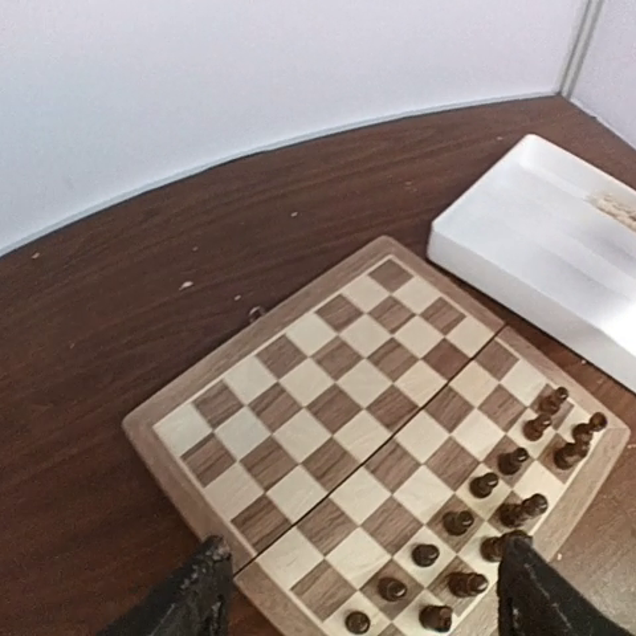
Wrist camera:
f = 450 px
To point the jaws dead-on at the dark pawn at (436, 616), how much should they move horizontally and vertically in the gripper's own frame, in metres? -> 0.043 metres right, then 0.166 metres down
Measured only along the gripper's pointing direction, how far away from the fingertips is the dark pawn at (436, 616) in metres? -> 0.076 metres
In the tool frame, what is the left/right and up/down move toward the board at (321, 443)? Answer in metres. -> 0.031 metres left, then 0.108 metres down
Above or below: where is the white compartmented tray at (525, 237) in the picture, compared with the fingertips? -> above
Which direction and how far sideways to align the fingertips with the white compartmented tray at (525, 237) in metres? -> 0.175 metres right
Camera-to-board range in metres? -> 0.301 metres
